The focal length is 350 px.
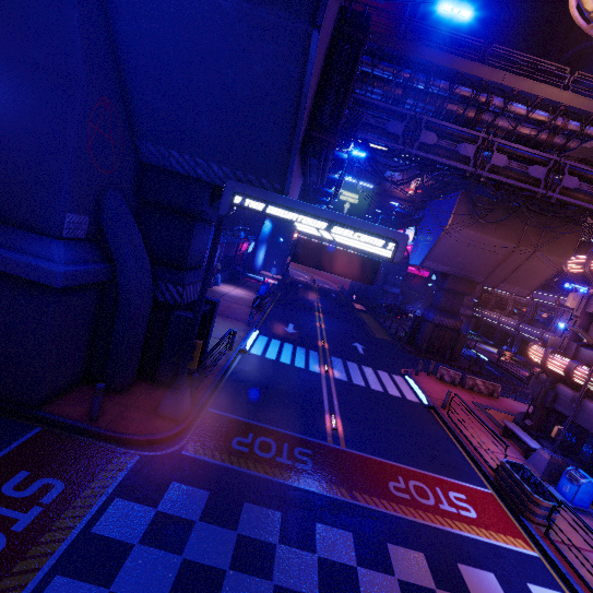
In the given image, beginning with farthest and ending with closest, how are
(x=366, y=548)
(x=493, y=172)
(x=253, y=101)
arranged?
(x=493, y=172), (x=253, y=101), (x=366, y=548)

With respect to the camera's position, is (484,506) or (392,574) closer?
(392,574)

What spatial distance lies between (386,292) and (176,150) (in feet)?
167

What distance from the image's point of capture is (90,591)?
18.2 ft

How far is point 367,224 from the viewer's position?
9.79m

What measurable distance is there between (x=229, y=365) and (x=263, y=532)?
9.12m

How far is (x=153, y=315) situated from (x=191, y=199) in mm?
4179

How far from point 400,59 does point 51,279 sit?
2313cm

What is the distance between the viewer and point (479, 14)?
67.8 metres

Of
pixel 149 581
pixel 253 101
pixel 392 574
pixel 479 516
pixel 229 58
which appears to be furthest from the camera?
pixel 479 516

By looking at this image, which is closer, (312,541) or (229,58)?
(312,541)

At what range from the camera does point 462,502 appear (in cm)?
1093

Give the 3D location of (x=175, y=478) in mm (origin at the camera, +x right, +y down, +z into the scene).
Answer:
(-2991, 4512, 8463)

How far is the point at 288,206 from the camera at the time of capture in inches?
386

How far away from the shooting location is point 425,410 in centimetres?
1808

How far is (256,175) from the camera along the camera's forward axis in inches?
436

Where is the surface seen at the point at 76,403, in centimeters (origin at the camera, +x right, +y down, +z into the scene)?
(-630, 309, 994)

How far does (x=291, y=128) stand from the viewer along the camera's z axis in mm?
9654

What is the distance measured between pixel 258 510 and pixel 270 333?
15723 millimetres

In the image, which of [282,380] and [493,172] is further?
[493,172]

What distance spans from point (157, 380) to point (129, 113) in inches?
336

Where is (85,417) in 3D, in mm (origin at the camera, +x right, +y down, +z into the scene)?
(-5757, 3325, 9447)

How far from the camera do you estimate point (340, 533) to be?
8.24 m
